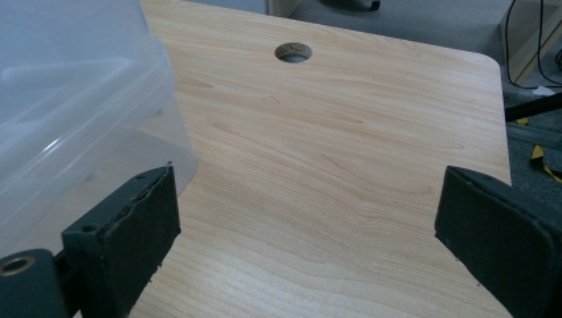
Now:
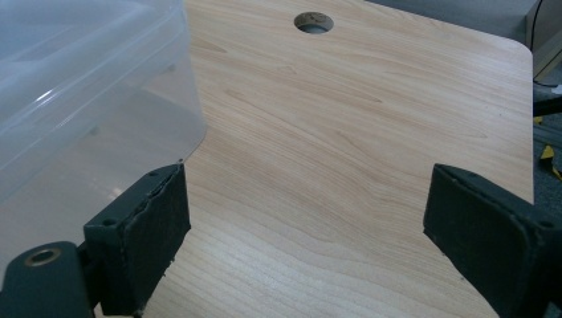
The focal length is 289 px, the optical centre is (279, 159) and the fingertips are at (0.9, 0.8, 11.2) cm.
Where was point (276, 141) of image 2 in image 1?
[264, 168]
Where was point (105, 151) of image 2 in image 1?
[101, 194]
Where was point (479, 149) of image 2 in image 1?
[457, 159]
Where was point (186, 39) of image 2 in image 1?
[171, 83]
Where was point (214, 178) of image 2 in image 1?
[207, 209]
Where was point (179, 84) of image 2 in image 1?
[169, 123]
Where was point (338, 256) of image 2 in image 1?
[331, 276]
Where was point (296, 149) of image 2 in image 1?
[284, 174]
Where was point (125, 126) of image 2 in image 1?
[119, 169]
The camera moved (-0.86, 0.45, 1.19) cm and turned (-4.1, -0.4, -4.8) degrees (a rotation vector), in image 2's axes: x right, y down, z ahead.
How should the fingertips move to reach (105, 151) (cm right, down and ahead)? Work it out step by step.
In image 1: (101, 194)
Lens distortion: small
Without the rotation = (101, 194) rotated by (4.1, 0.4, 4.8) degrees = (103, 158)
Parallax in y = 158 − 151 = 7 px, too small to triangulate
Depth ≈ 16.1 cm
Right of the camera = (x − centre x) × depth / focal length = (105 − 279) × 16.1 / 289 = -9.7 cm
Down from the camera = (y − centre y) × depth / focal length = (151 − 159) × 16.1 / 289 = -0.4 cm
Offset = (right, down, depth) − fingertips = (-9.7, -0.4, 16.1) − (0.9, 0.8, 11.2) = (-10.6, -1.2, 4.9) cm
Between the fingers? no
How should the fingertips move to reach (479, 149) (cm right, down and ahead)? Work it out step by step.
In image 1: (457, 159)
Lens distortion: small
Without the rotation = (457, 159) rotated by (4.1, 0.4, 4.8) degrees = (460, 153)
Parallax in x = 460 − 479 = -19 px
Pixels from centre = 460 − 279 = 181 px
Depth = (focal length × move right − pixels from centre × move ahead) / parallax = (289 × (-0.86) − 181 × 1.19) / (-19) = (-248.54 − 215.39) / (-19) = -463.93 / (-19) = 24.4 cm
Right of the camera ≈ 17.1 cm
Down from the camera ≈ -0.9 cm
Offset = (right, down, depth) − fingertips = (17.1, -0.9, 24.4) − (0.9, 0.8, 11.2) = (16.2, -1.7, 13.2) cm
Between the fingers? no
